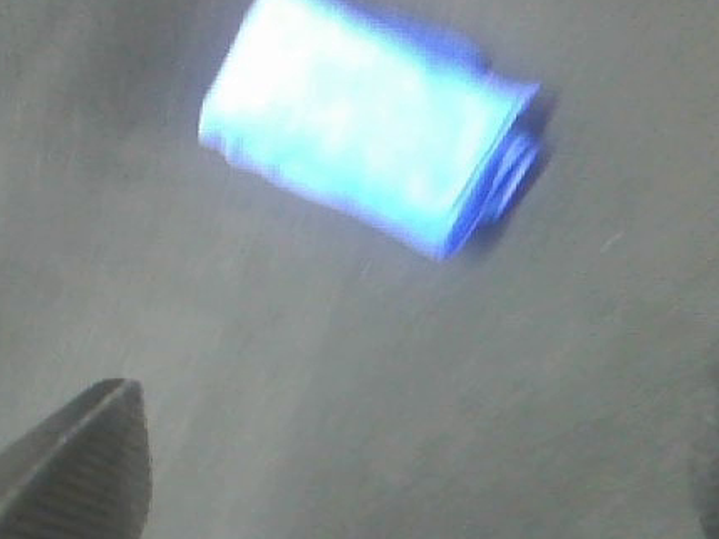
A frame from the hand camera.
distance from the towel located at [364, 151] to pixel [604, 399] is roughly 191 mm
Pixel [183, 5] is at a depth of 602 mm.
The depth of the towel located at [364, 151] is 481 mm.
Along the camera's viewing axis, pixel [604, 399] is 450 mm out.
